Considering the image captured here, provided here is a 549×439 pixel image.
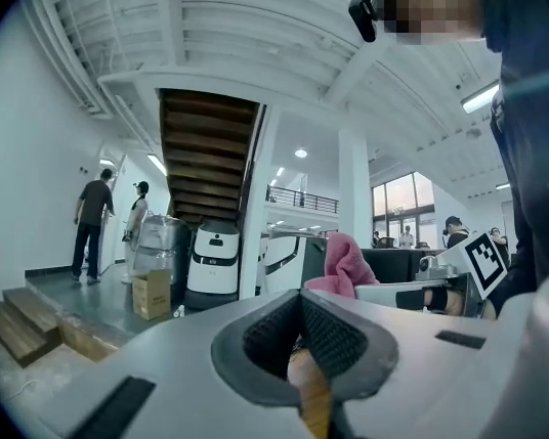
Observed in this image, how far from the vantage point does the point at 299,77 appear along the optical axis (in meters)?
1.298

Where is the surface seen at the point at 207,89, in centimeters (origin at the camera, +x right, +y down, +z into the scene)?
(-76.4, -137.0, 130.6)

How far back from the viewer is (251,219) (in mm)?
1322

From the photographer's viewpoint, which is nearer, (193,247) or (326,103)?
(326,103)

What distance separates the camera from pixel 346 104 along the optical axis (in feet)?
4.985

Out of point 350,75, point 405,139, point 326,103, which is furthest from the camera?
point 405,139

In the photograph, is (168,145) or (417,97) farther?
(168,145)

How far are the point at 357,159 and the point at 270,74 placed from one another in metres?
1.306

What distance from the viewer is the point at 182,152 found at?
210.4 cm

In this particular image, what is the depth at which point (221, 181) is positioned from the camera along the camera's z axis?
7.995 ft

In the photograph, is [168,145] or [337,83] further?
[168,145]

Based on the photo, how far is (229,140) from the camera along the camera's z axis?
207.8 centimetres

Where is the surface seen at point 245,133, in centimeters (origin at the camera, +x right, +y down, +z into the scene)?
(-41.6, -115.0, 191.6)

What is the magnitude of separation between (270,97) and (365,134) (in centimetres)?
116.7

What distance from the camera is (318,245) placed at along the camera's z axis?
167.0 centimetres

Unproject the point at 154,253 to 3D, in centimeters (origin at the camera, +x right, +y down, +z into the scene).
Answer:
(-154.4, 43.6, 174.4)

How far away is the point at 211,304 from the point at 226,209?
5.766 feet

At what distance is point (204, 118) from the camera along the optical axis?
1781 mm

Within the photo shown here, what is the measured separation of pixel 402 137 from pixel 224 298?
3388mm

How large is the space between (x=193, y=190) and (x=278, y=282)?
2068 mm

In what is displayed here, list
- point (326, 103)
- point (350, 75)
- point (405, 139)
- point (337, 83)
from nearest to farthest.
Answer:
point (350, 75) < point (337, 83) < point (326, 103) < point (405, 139)

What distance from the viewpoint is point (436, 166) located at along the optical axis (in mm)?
1981

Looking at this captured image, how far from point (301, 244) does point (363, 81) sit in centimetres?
195.3
